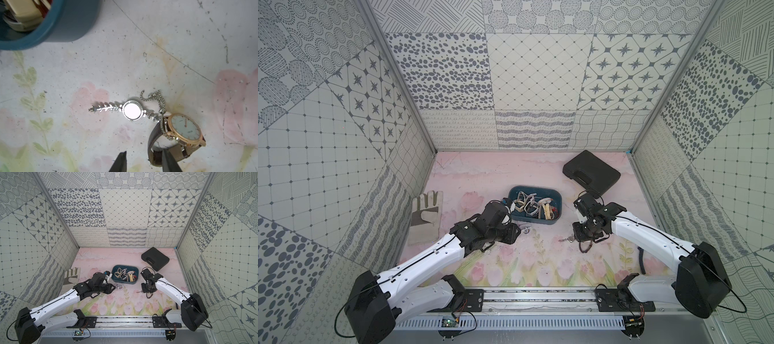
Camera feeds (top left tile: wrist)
lateral offset of the blurred blue watch at pixel column 133, row 110 from the gripper fingers (centimeters)?
It's 1.4 centimeters left.

L/R offset to the storage box at pixel column 71, row 20 from the tips (centimeters)?
It's 5.6 centimeters left.

Report the distance the blurred blue watch at pixel column 133, row 110 lies ahead of the fingertips along the gripper's heading. Measure in centimeters.
Still 5.9 centimeters.

Relative to the hand, does the brown-strap watch at pixel column 184, row 129 fall on the left or right?
Should be right.

